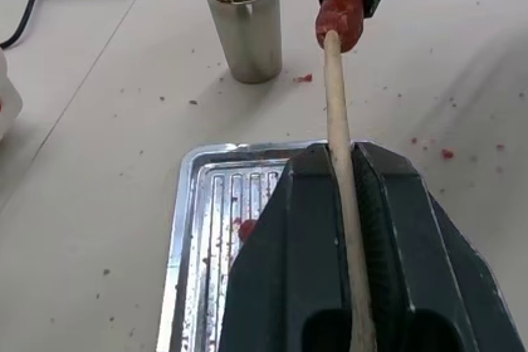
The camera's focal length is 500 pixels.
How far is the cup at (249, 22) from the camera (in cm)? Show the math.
Physical span ≈ 5.0 cm
Edges: (214, 24), (279, 22)
Apparent span = √((279 - 214)² + (24 - 22)²) = 65 px
Depth = focal length · physical span / apparent span = 500 · 5.0 / 65 = 38.5 cm
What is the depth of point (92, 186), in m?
0.345
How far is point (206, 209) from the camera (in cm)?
31.6
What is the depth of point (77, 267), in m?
0.299
